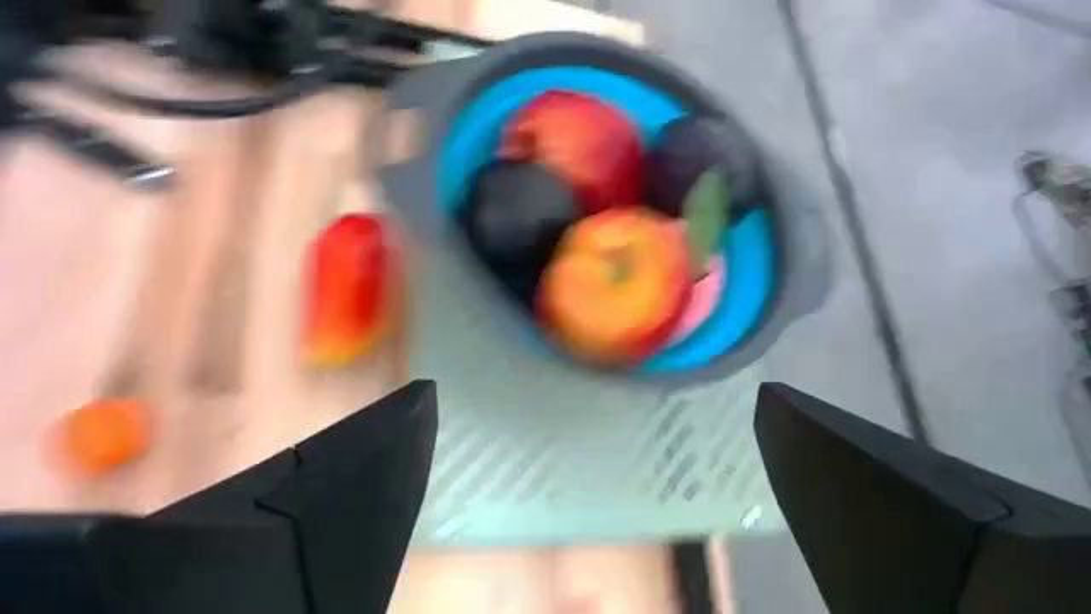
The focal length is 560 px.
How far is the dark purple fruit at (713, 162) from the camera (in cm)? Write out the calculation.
True size ≈ 5.9 cm
Opposite edges: (646, 169), (756, 159)
Size in the image = √((756 - 646)² + (169 - 159)²) = 110 px
Distance = focal length · true size / size in the image = 560 · 5.9 / 110 = 30.0 cm
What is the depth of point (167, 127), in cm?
43.1
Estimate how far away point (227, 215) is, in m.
0.420
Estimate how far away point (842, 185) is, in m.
2.077
